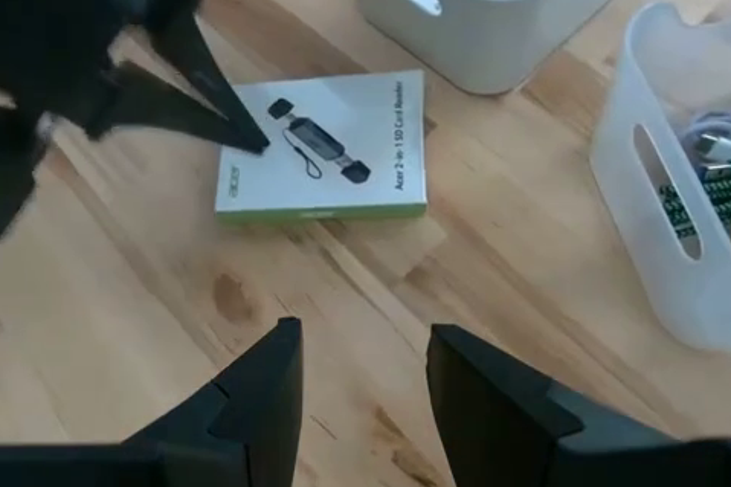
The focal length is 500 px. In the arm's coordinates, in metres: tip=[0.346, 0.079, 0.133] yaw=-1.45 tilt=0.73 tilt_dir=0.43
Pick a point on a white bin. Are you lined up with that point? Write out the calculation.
White bin: at (692, 69)
Spot straight below the gripper: (422, 383)
Error right in the image: about 0.150 m
Error up in the image: about 0.157 m
Image right, in the arm's axes = (cos(yaw), sin(yaw)) = (cos(-1.45), sin(-1.45)) = (0.121, -0.993)
Image up, in the arm's axes = (-sin(yaw), cos(yaw)) = (0.993, 0.121)
Move = error right * image right + error up * image up = 0.150 * (0.121, -0.993) + 0.157 * (0.993, 0.121) = (0.174, -0.130) m
Target = tip + move = (0.346, 0.079) + (0.174, -0.130) = (0.520, -0.051) m
Distance to move = sqrt(0.174^2 + (-0.130)^2) = 0.217 m
Lined up (within 0.02 m)? 0.217 >= 0.02, so no
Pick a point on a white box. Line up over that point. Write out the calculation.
White box: at (342, 121)
Spot straight below the gripper: (422, 383)
Error right in the image: about -0.034 m
Error up in the image: about 0.142 m
Image right, in the arm's axes = (cos(yaw), sin(yaw)) = (cos(-1.45), sin(-1.45)) = (0.121, -0.993)
Image up, in the arm's axes = (-sin(yaw), cos(yaw)) = (0.993, 0.121)
Move = error right * image right + error up * image up = -0.034 * (0.121, -0.993) + 0.142 * (0.993, 0.121) = (0.137, 0.051) m
Target = tip + move = (0.346, 0.079) + (0.137, 0.051) = (0.483, 0.130) m
Distance to move = sqrt(0.137^2 + 0.051^2) = 0.146 m
Already lined up (within 0.02 m)? 0.146 >= 0.02, so no
